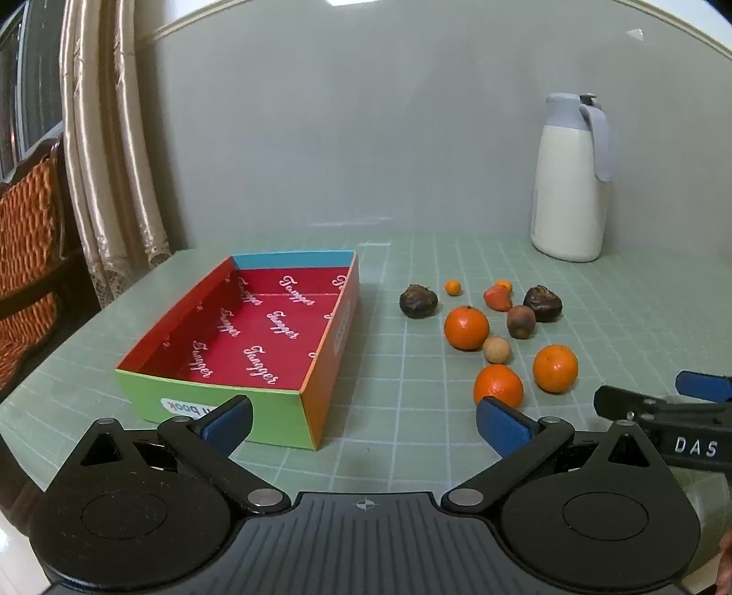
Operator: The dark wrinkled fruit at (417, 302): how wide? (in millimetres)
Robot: 41
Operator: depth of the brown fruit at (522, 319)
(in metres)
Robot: 0.304
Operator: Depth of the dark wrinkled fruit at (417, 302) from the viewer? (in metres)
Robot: 0.354
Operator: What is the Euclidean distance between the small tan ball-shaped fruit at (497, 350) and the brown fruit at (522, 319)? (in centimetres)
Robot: 5.4
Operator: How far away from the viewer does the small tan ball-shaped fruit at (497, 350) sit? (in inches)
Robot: 10.8
